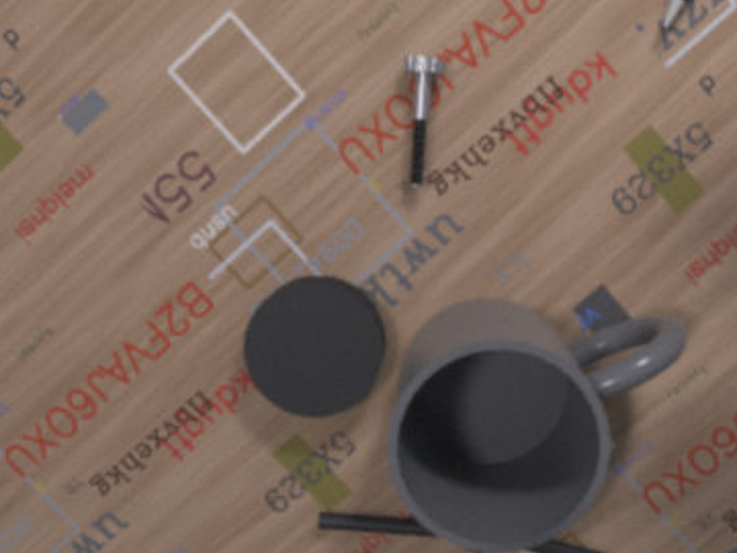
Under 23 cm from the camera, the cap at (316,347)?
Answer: No.
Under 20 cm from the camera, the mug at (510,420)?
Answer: No.
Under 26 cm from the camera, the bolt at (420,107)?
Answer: No.
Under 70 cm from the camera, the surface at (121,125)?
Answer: Yes.
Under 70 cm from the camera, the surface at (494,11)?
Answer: Yes.
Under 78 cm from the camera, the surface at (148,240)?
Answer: Yes.
